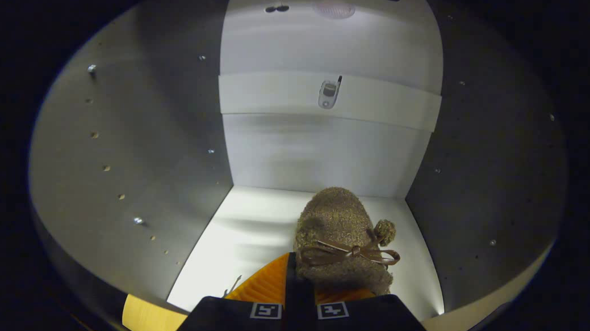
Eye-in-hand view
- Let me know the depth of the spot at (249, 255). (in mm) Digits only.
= 209
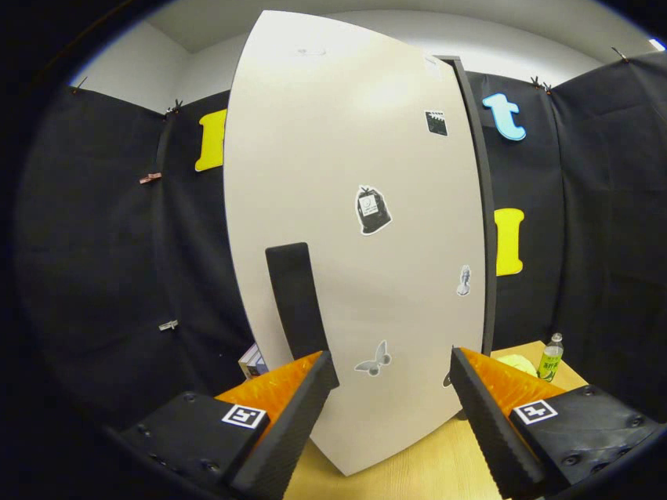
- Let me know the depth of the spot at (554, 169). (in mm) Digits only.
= 755
